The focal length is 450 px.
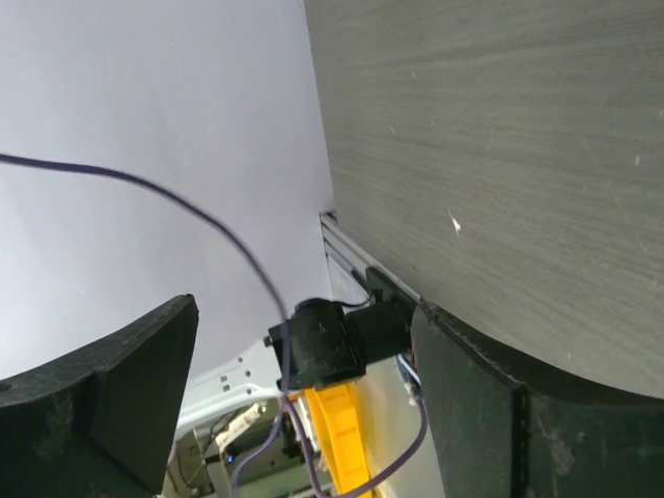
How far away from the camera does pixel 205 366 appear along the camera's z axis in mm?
794

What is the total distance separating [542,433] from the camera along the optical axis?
2.66 inches

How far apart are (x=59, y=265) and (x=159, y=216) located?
16.6cm

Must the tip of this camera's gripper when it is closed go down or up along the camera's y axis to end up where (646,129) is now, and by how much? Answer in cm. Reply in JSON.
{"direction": "up", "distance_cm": 7.2}

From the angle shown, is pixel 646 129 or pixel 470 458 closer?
pixel 470 458

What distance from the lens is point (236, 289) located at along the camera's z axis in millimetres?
766

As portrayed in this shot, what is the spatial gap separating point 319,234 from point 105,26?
1.439 feet

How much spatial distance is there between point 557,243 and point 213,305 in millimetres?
607

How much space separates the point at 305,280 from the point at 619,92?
2.091 ft

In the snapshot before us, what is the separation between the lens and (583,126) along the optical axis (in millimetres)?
230

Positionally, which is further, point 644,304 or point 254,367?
point 254,367

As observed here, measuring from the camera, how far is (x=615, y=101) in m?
0.210

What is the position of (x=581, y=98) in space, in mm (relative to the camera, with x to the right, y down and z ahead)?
(123, -75, 227)

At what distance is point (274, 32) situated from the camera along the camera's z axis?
2.138 feet

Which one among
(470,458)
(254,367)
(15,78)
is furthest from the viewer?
(15,78)

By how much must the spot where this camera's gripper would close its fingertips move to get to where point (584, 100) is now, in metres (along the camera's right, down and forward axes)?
(0.134, -0.093, 0.076)

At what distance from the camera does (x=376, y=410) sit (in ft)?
2.502

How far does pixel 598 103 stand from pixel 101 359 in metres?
0.235

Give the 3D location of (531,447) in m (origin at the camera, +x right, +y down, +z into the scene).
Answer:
(0.031, 0.031, 0.070)

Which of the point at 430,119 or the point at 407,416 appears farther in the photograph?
the point at 407,416

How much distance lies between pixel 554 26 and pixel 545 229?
111 millimetres

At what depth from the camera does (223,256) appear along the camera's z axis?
74.0 centimetres

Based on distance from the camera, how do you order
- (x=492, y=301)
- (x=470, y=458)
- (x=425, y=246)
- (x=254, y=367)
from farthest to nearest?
(x=254, y=367) → (x=425, y=246) → (x=492, y=301) → (x=470, y=458)

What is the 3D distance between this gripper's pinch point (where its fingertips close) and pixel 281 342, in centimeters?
31.8

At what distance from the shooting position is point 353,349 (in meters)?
0.461

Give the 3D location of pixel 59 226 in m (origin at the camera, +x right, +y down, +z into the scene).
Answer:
(-0.403, -0.033, 0.643)

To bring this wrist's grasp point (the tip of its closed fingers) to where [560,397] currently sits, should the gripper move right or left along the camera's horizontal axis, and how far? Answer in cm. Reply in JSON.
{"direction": "right", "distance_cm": 4.4}
